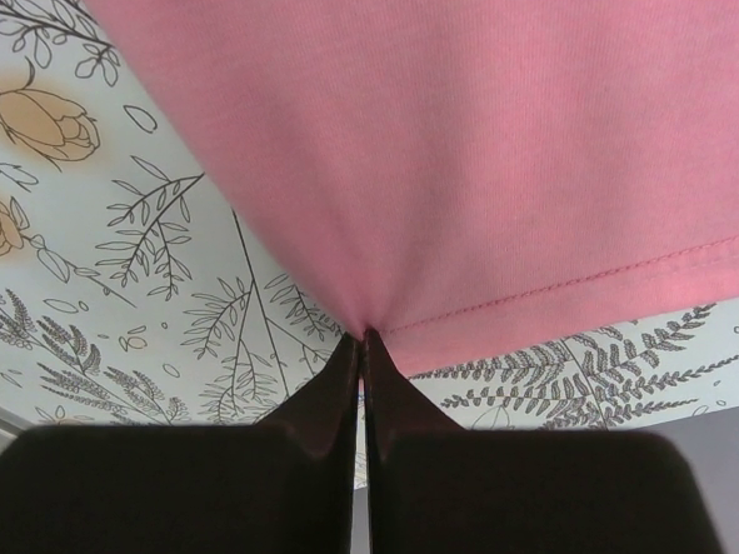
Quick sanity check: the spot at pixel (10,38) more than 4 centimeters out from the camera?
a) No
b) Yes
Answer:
b
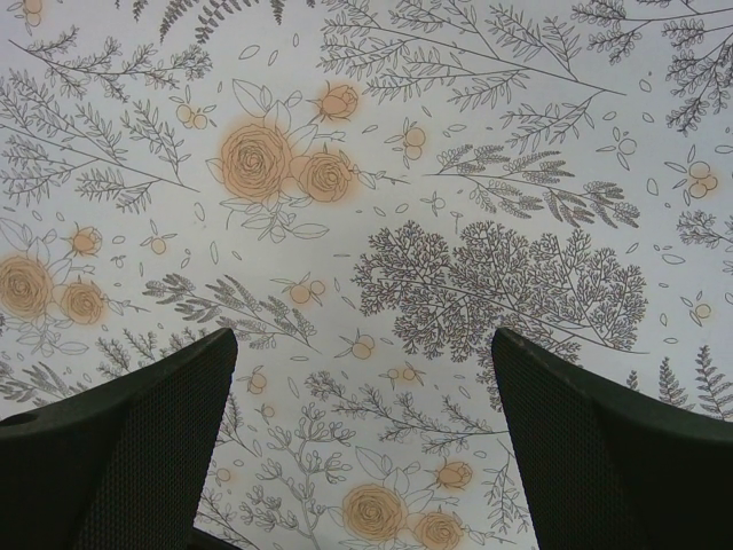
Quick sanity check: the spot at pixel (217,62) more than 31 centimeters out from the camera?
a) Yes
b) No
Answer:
b
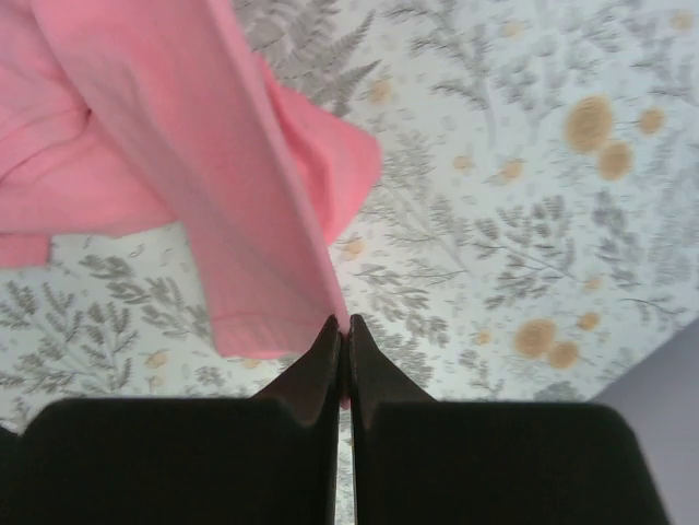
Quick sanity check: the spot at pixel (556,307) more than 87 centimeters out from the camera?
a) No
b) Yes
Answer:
a
